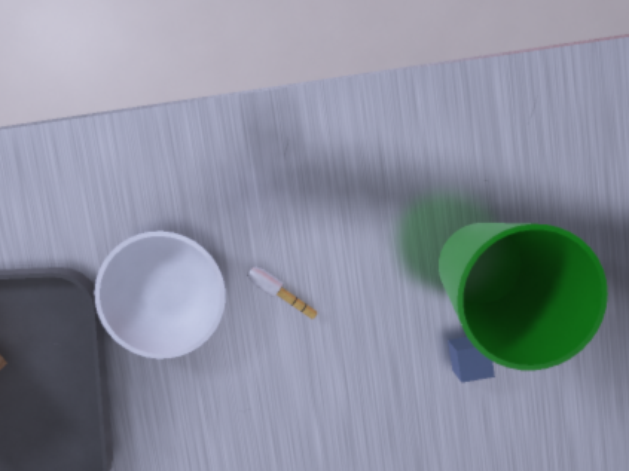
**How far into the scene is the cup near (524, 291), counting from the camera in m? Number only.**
0.436

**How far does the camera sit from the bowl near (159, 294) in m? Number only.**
0.433

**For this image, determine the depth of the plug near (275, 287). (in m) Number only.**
0.430

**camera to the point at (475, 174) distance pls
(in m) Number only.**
0.439

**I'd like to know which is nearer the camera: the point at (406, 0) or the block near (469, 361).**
block near (469, 361)

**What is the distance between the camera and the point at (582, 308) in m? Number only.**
0.381

